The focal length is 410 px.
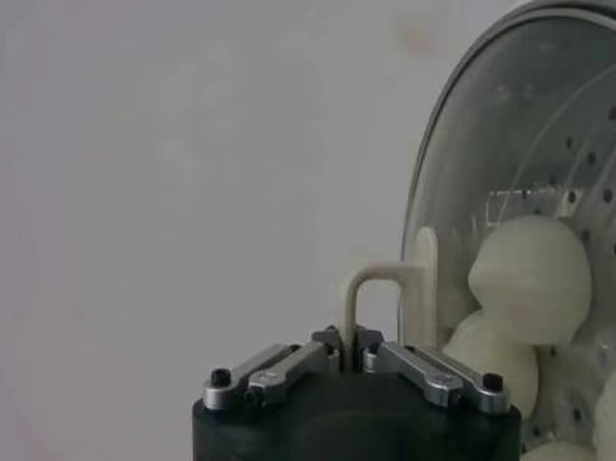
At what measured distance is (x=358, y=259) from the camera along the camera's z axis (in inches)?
20.75

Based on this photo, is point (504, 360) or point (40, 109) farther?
point (40, 109)

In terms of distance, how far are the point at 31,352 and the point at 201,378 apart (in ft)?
0.663

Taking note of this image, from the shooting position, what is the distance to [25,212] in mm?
512

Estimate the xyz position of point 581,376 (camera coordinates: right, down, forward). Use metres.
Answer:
(0.153, 0.082, 0.220)

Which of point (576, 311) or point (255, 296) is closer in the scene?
point (576, 311)

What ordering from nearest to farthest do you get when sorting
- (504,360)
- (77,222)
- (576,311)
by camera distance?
(576,311)
(504,360)
(77,222)

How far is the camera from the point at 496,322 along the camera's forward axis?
24.3 centimetres

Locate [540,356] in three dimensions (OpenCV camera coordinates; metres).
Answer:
(0.145, 0.079, 0.248)

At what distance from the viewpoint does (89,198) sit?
0.514 meters

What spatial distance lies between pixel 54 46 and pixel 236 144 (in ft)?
0.825

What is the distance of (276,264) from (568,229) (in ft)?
1.183

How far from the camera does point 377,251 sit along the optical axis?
527mm

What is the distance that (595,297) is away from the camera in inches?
8.31

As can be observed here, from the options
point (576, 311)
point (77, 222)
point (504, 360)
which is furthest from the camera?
point (77, 222)

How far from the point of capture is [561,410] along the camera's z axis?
23.4 centimetres

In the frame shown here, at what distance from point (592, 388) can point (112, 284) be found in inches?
19.52

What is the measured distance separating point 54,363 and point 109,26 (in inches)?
16.47

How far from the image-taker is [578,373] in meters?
0.222

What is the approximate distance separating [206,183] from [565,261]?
416 mm

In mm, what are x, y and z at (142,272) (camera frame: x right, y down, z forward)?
(-204, 52, 519)

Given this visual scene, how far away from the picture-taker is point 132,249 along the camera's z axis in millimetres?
517

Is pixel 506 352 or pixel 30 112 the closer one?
pixel 506 352
